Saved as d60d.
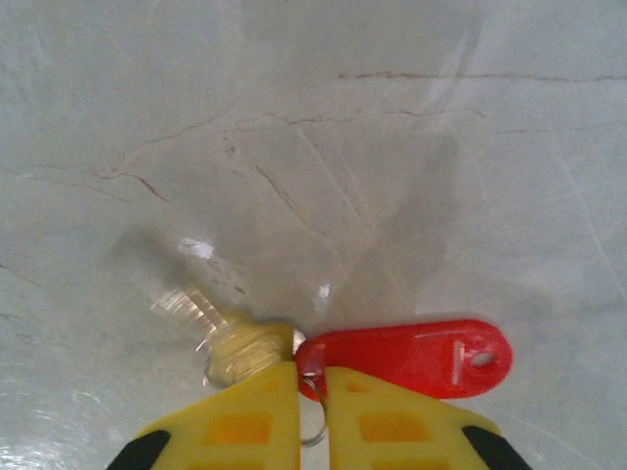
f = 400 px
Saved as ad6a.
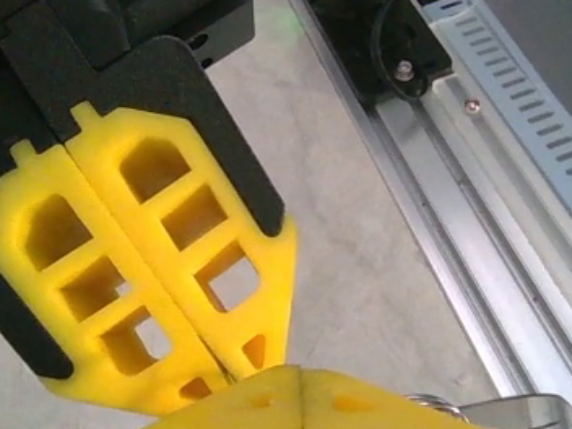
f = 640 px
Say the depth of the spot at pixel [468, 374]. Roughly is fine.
33 cm

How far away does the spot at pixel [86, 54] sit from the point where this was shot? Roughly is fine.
10 cm

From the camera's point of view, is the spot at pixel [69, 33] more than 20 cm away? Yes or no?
no

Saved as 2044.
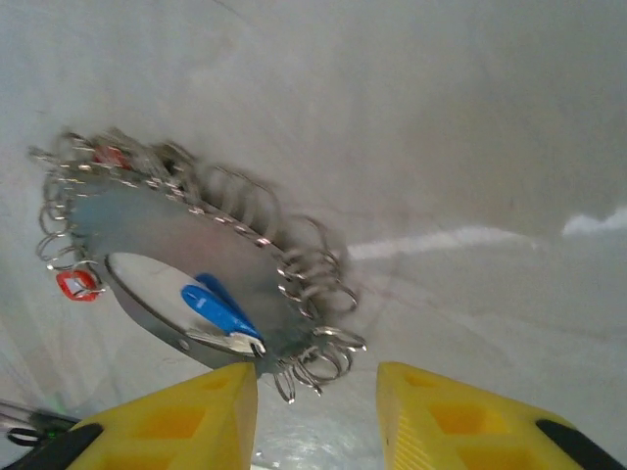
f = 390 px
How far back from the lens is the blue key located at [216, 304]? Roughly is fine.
19 cm

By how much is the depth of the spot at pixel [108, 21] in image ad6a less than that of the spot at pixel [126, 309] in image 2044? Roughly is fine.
15 cm

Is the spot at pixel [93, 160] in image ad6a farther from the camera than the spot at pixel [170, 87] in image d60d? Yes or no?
yes

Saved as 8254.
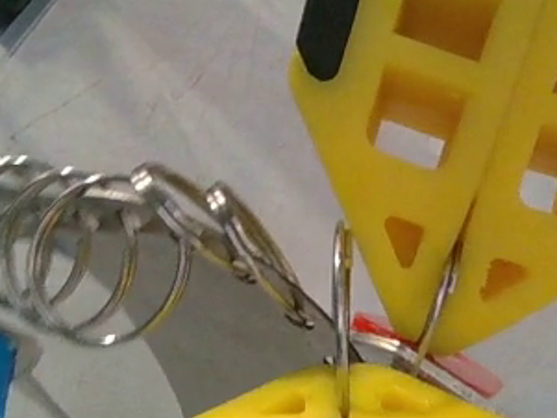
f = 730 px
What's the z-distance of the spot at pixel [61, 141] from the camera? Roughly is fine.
34 cm

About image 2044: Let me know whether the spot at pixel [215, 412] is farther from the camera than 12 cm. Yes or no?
no

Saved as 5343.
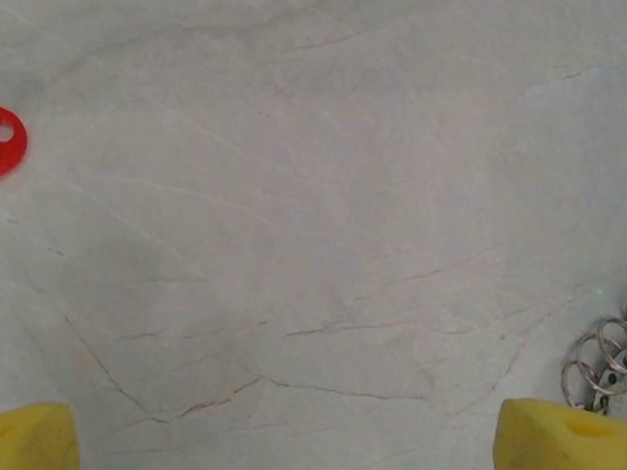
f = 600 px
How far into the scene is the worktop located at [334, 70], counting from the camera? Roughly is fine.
21 cm

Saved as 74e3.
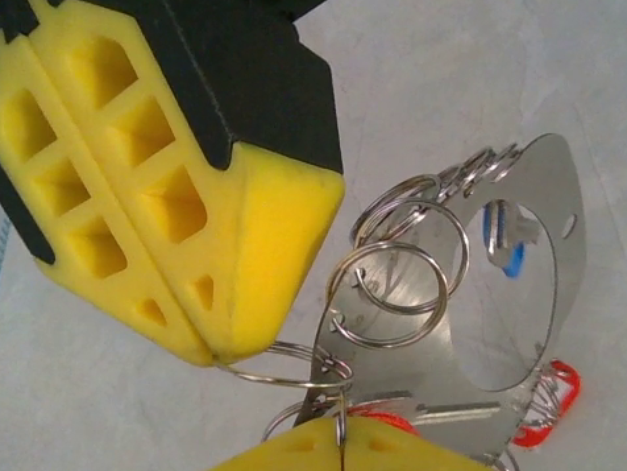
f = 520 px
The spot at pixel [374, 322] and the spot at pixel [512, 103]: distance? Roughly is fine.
27 cm

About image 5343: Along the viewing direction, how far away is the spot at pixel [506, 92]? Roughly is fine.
23 cm

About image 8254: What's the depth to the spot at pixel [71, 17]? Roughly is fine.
38 cm

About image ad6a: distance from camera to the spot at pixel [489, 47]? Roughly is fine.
44 cm

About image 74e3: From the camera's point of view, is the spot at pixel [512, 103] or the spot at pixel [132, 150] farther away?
the spot at pixel [512, 103]

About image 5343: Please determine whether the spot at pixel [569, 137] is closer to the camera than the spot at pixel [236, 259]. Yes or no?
no

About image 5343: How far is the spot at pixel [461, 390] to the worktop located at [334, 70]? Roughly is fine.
12 cm

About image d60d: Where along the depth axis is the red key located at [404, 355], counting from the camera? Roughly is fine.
9 cm

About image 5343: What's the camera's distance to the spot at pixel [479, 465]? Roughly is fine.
22 cm

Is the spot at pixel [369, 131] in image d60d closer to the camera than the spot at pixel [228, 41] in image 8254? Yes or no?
yes

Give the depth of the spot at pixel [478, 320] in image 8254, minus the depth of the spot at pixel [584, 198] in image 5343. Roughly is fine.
-15 cm

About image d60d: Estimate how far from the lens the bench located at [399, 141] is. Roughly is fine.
7 cm

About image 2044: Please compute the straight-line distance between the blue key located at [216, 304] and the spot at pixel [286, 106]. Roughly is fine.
11 cm

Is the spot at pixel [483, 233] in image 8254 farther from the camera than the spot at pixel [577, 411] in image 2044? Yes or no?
no

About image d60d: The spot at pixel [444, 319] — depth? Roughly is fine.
9 cm

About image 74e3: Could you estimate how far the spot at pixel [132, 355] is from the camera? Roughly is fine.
43 cm

